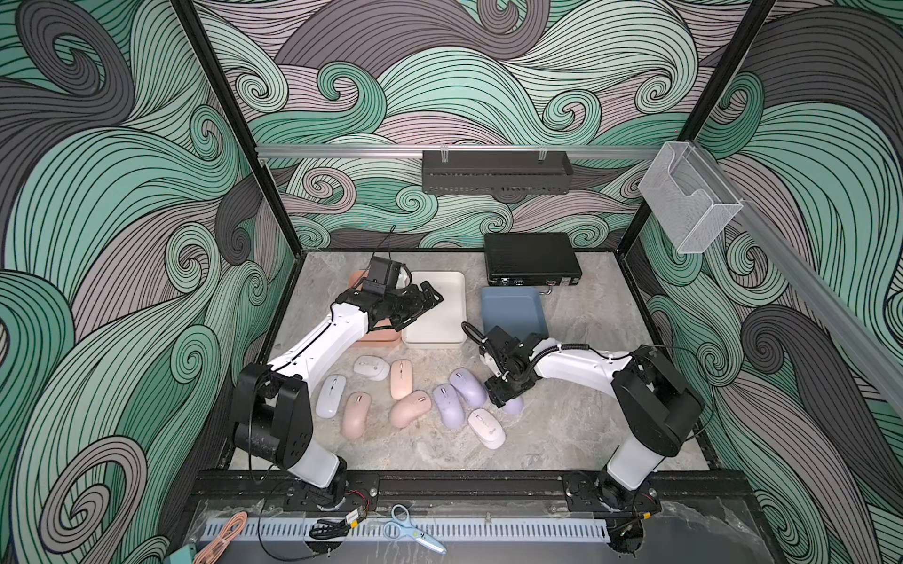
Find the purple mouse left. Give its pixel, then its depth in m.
(452, 413), 0.843 m
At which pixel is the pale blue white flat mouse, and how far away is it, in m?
(327, 404), 0.871 m
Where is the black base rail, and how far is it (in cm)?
(465, 490), 76.4 cm
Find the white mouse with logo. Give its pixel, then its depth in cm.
(484, 425), 82.1 cm
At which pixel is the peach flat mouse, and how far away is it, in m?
(400, 369), 0.920 m
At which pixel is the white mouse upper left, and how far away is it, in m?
(374, 368), 0.914 m
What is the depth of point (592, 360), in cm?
54.1
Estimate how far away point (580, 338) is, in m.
1.006
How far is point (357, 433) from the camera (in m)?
0.828
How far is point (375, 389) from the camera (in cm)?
90.7
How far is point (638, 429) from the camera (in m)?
0.483
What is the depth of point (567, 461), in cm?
79.6
